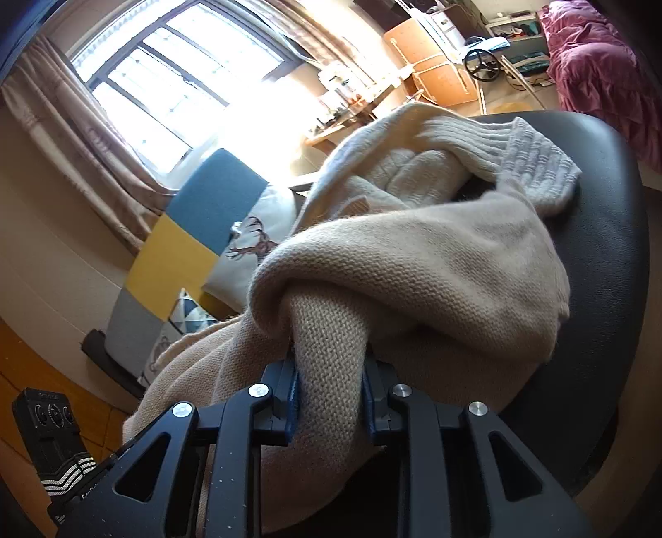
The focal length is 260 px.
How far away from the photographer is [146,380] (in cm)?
82.9

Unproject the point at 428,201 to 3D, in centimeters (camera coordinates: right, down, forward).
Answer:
(11.4, -8.5, 26.2)

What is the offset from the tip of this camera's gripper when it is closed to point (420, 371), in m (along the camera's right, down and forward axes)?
(0.040, 0.005, -0.027)

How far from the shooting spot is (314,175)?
2.584 ft

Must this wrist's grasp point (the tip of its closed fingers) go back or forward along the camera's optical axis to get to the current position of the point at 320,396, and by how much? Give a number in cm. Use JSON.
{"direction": "back", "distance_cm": 5.5}

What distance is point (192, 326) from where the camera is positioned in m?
0.844

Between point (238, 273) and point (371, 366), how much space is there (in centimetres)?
81.6

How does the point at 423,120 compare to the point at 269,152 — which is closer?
the point at 423,120

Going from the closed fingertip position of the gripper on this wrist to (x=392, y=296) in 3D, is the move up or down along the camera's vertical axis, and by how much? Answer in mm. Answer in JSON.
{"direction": "up", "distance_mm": 30}

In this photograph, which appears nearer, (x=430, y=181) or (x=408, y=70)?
(x=430, y=181)

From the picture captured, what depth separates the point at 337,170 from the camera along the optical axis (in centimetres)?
30.9

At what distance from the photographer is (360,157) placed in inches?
11.78

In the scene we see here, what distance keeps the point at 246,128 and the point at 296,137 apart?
27.4 centimetres

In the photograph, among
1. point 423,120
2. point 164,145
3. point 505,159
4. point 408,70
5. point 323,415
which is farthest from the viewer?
point 164,145

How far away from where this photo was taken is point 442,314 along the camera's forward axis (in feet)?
0.270

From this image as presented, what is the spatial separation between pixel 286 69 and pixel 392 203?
151.9cm

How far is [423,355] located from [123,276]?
1.414 metres

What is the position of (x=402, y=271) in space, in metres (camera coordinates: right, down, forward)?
(0.025, -0.002, 0.083)

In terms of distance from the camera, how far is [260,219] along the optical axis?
2.870 feet

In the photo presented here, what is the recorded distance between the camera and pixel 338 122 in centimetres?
97.6

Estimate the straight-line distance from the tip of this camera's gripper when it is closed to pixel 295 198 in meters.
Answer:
0.835

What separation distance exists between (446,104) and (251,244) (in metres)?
1.820

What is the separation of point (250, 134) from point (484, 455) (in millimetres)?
1433

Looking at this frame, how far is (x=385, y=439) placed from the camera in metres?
0.062

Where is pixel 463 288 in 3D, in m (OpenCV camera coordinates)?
(0.050, 0.004, 0.084)

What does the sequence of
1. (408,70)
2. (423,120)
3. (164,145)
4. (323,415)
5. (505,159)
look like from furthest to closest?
1. (164,145)
2. (408,70)
3. (423,120)
4. (505,159)
5. (323,415)

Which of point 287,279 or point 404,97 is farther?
point 404,97
